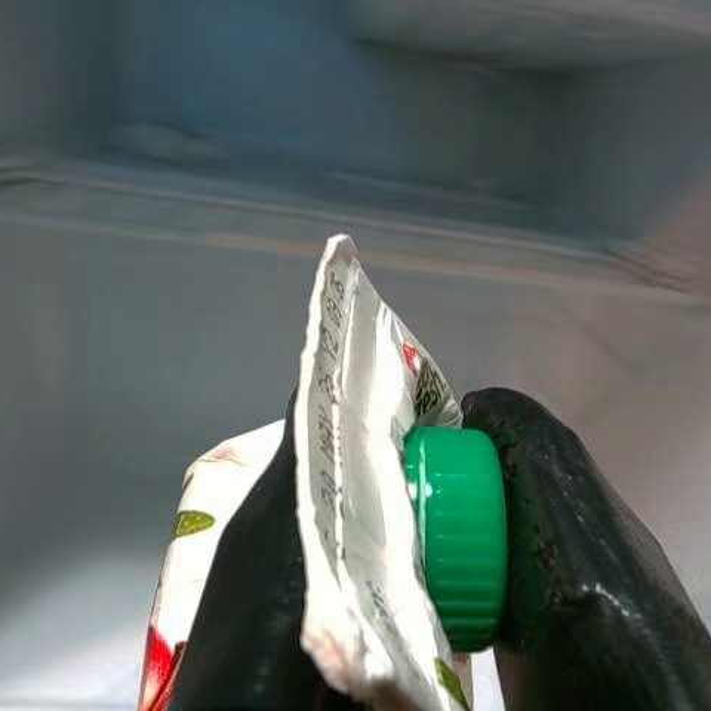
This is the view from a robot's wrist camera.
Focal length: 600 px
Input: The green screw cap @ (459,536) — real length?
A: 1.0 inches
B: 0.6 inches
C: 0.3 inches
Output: A: 1.0 inches
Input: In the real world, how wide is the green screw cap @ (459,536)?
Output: 0.4 inches.
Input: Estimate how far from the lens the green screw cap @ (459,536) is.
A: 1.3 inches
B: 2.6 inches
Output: B: 2.6 inches
